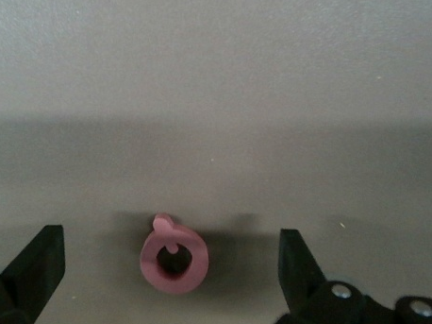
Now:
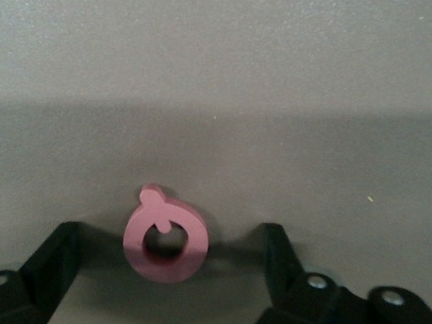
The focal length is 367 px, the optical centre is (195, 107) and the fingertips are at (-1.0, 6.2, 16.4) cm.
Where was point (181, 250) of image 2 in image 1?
[187, 267]
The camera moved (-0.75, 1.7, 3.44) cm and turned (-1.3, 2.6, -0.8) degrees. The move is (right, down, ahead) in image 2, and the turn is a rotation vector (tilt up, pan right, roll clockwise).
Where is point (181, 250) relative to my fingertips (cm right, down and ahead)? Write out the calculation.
In image 1: (187, 267)
Lens distortion: small
With the camera's turn undone = (187, 267) rotated by (1.3, -2.6, 0.8) degrees = (168, 257)
Shift in x = 168 − 181 = -13 px
Pixels from centre = 168 − 195 = -27 px
Depth = (focal length × move right − pixels from centre × move ahead) ÷ shift = (367 × (-0.75) − (-27) × 3.44) ÷ (-13) = (-275.25 − (-92.88)) ÷ (-13) = -182.37 ÷ (-13) = 14.0 cm
Right of the camera = (x − centre x) × depth ÷ focal length = (181 − 195) × 14.0 ÷ 367 = -0.5 cm
Down from the camera = (y − centre y) × depth ÷ focal length = (250 − 107) × 14.0 ÷ 367 = 5.5 cm
From the fingertips = (right, down, depth) − fingertips = (-0.5, 5.5, 14.0) − (-1.0, 6.2, 16.4) = (0.5, -0.7, -2.4) cm
Between the fingers? yes
